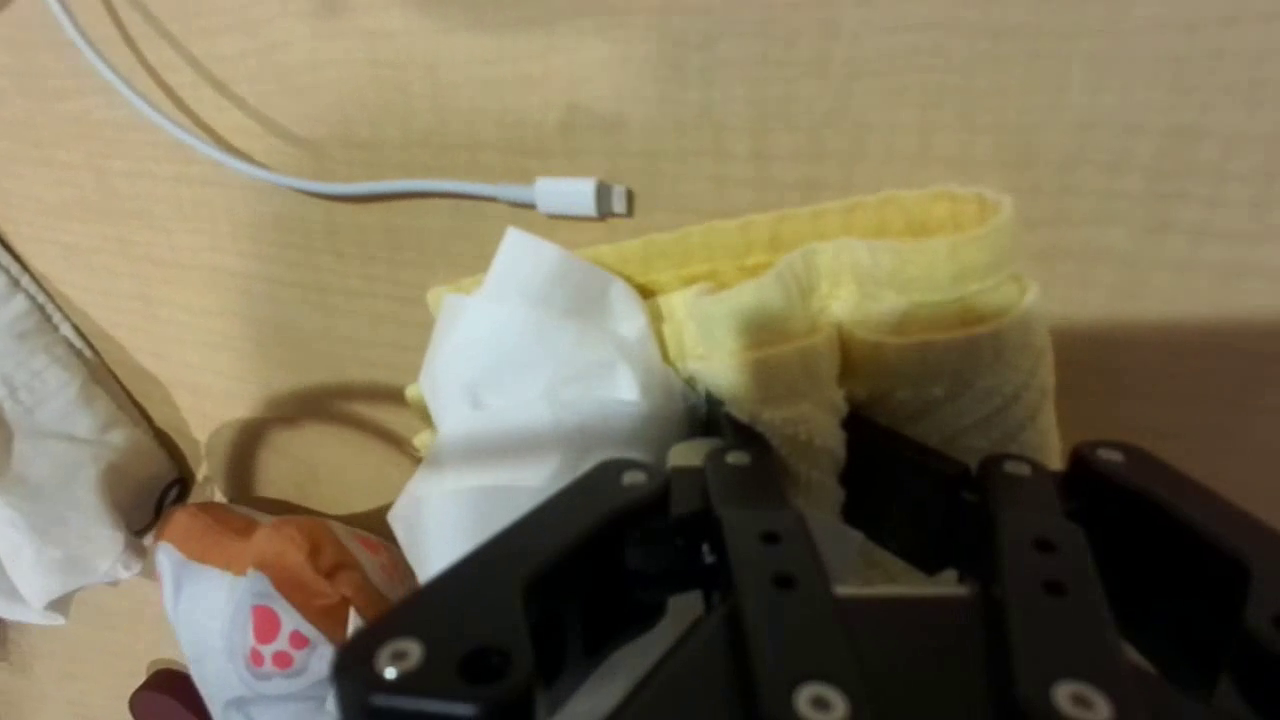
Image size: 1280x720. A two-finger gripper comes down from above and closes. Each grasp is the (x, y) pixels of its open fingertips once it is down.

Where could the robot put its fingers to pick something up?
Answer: [[561, 120], [570, 254]]

